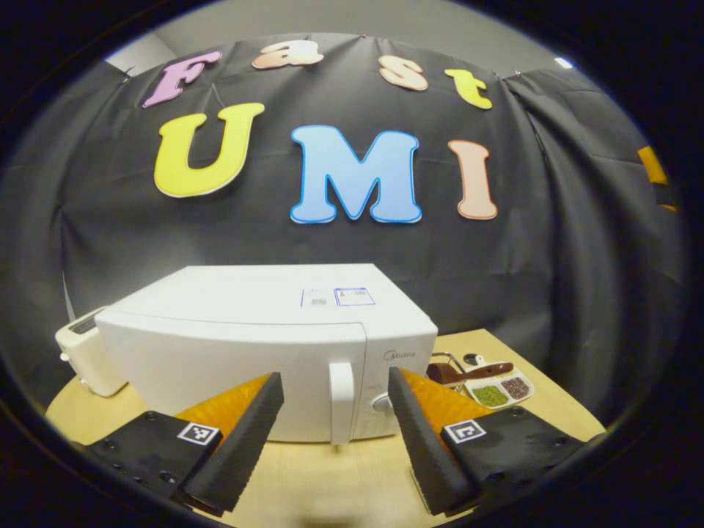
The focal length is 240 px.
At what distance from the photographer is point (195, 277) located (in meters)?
0.363

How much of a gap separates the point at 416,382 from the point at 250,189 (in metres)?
0.595

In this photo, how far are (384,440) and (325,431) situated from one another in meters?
0.130

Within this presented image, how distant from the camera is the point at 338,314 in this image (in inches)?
9.80

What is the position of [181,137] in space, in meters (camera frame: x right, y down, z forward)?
(-0.491, -0.433, 0.455)

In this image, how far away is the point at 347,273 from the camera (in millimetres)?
417

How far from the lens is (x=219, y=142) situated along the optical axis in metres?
0.496

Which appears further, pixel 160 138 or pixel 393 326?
pixel 160 138

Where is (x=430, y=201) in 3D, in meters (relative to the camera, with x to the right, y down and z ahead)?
(0.228, -0.205, 0.631)

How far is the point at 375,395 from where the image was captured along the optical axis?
240mm

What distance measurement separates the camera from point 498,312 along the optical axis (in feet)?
2.335

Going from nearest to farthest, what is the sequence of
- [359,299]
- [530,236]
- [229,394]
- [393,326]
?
1. [229,394]
2. [393,326]
3. [359,299]
4. [530,236]

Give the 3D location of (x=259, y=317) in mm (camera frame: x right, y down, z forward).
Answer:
(-99, 66, 233)

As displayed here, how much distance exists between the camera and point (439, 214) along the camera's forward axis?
640 mm

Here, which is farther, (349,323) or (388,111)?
(388,111)

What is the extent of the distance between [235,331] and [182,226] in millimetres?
490

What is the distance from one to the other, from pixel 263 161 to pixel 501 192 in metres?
0.770

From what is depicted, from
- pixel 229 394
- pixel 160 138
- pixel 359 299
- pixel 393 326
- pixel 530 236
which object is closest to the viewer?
pixel 229 394

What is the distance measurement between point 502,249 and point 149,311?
0.920 meters

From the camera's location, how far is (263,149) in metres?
0.529

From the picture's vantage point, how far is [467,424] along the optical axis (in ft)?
0.217

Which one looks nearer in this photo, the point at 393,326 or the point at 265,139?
the point at 393,326

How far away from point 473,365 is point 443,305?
25.1 cm
